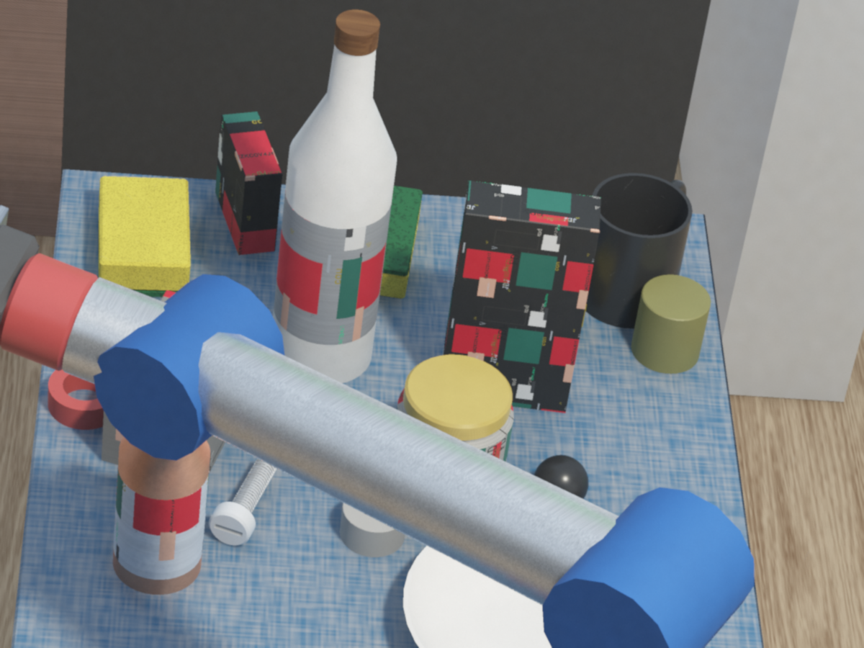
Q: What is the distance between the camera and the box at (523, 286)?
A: 2.20 m.
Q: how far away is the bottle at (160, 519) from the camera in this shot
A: 2.05 m.
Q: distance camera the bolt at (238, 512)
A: 2.12 m.
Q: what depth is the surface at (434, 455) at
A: 1.70 m.
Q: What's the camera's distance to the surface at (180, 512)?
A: 2.05 m.
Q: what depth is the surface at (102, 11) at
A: 2.56 m.
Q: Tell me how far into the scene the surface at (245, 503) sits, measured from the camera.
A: 2.14 m.
